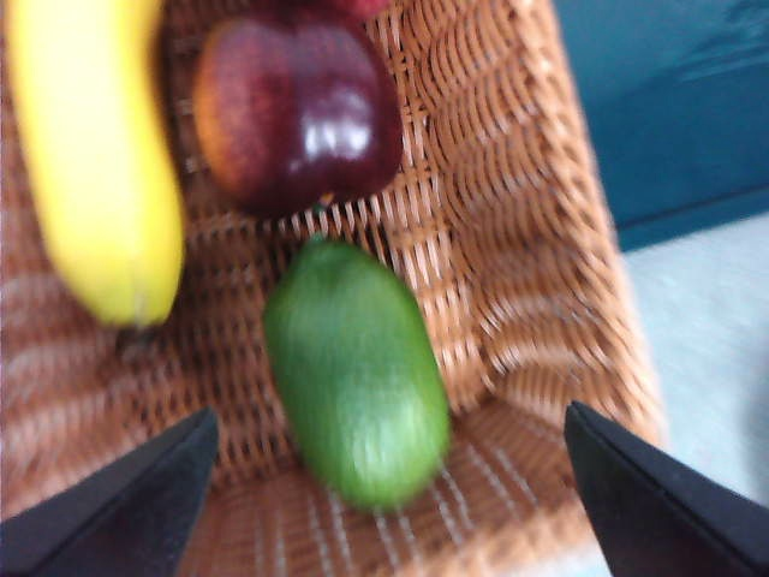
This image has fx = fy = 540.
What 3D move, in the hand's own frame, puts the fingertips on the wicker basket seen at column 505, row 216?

The TCP reaches the wicker basket seen at column 505, row 216 after a tool-frame translation of 4 centimetres to the right, 3 centimetres up and 8 centimetres forward.

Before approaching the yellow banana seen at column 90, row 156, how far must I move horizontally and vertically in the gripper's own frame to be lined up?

The sideways and vertical offset from the gripper's axis to the yellow banana seen at column 90, row 156 is 9 centimetres to the left and 5 centimetres up.

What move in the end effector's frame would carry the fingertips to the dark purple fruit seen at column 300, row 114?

In the end effector's frame, the offset from the fingertips to the dark purple fruit seen at column 300, row 114 is 3 centimetres to the left, 6 centimetres up and 6 centimetres forward.

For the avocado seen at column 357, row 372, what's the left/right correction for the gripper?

In the left-right direction, the avocado seen at column 357, row 372 is displaced from the claw by 1 centimetre to the left.

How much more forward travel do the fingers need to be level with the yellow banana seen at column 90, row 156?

The approach-axis offset between the TCP and the yellow banana seen at column 90, row 156 is 6 centimetres.

